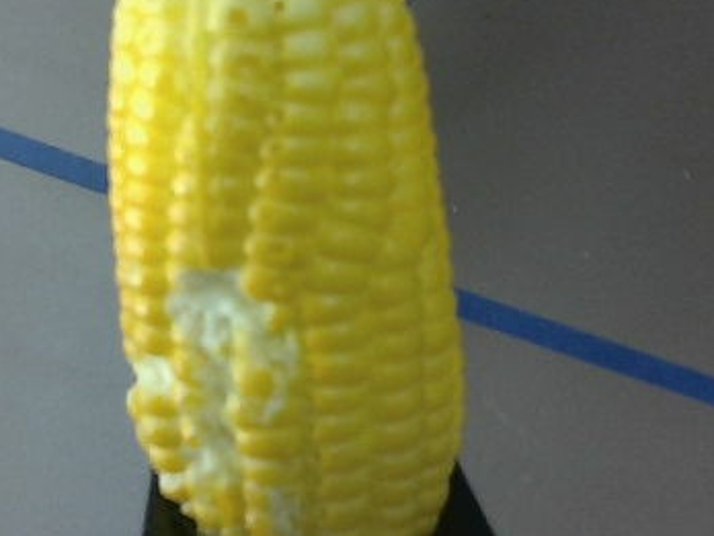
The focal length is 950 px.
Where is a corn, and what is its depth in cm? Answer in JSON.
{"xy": [290, 304], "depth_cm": 11.5}
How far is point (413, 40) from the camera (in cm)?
11.9
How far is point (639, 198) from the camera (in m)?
0.306
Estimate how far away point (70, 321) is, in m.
0.328
